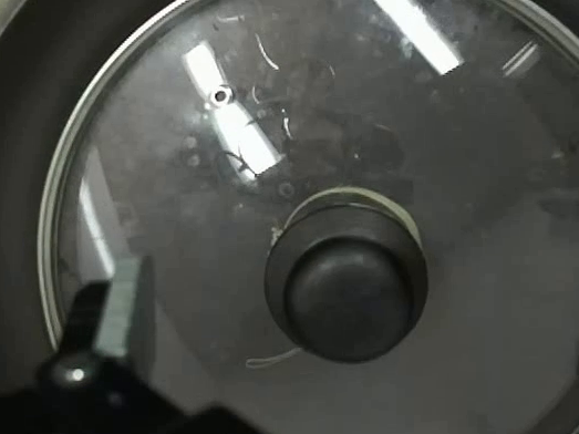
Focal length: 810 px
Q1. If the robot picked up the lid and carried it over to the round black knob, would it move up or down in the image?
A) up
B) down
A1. B) down

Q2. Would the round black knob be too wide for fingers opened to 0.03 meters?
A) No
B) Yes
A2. B) Yes

